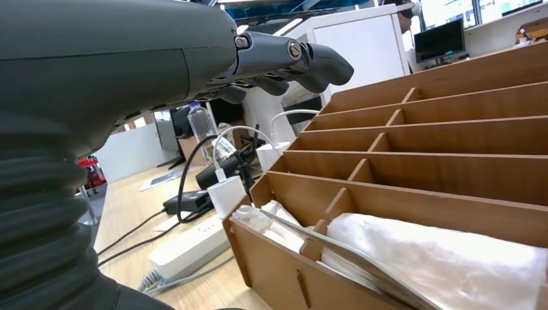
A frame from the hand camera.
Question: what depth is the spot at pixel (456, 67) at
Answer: 16.4 centimetres.

